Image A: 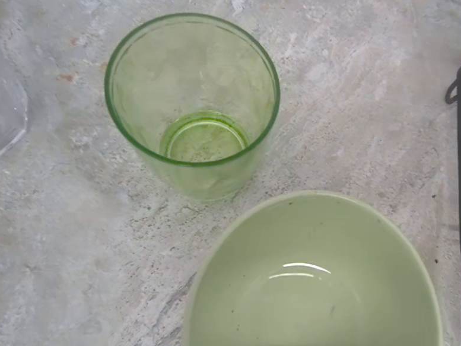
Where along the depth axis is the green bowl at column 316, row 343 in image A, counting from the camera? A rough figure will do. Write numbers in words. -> twenty-two centimetres
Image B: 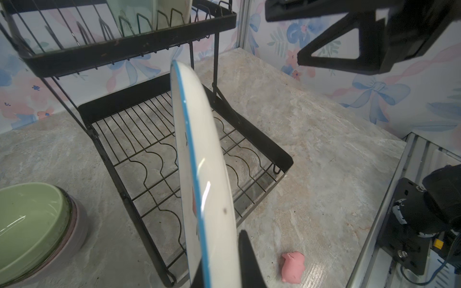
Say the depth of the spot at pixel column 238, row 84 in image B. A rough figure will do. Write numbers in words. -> fifty-eight centimetres
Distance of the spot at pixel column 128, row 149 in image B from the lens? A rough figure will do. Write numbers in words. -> thirty-six centimetres
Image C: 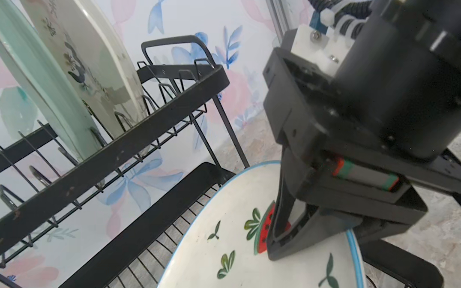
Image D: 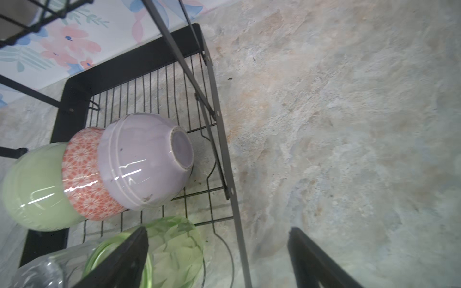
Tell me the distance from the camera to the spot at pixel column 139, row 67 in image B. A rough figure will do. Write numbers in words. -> fifty-five centimetres
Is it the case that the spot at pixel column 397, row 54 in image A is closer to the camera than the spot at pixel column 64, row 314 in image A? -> no
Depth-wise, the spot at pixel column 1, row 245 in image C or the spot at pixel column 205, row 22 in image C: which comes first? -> the spot at pixel column 1, row 245 in image C
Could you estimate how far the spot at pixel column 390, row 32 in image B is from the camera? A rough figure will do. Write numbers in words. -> twelve centimetres
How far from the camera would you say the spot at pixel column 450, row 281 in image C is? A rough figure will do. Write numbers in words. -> twenty-six centimetres
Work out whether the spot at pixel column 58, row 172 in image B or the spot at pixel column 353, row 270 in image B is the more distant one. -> the spot at pixel column 58, row 172 in image B
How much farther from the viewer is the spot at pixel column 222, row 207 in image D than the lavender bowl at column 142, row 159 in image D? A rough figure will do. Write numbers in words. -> seven centimetres
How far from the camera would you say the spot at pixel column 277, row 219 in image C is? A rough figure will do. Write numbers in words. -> seventeen centimetres
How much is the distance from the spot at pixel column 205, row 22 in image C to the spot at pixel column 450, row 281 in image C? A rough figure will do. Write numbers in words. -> sixty-three centimetres
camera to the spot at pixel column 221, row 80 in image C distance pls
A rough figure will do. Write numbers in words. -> twenty-eight centimetres
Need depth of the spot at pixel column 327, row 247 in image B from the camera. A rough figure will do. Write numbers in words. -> thirty centimetres
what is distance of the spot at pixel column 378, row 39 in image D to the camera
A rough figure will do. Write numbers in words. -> twenty-four centimetres
